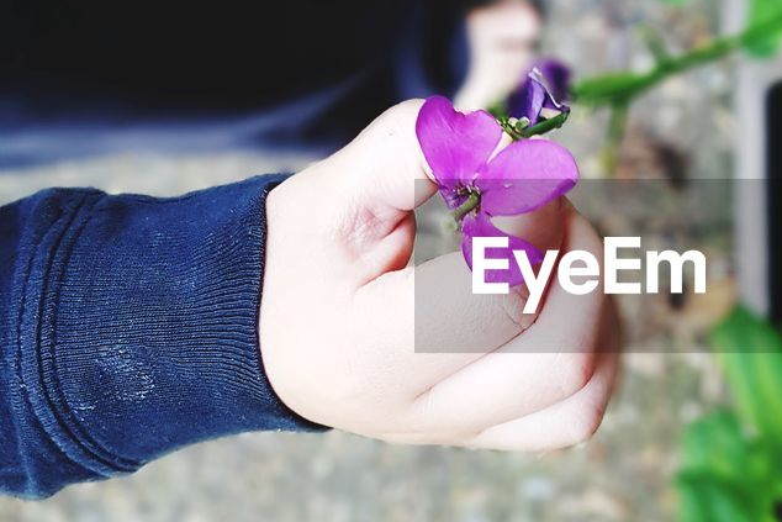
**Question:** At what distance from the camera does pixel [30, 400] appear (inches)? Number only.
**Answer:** 15.7

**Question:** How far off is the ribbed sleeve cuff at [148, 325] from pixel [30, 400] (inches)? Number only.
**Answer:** 1.6

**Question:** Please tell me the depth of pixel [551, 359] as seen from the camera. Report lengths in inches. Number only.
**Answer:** 12.9

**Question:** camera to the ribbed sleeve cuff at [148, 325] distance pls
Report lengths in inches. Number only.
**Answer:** 14.9

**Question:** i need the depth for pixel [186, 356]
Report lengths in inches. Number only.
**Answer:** 14.7

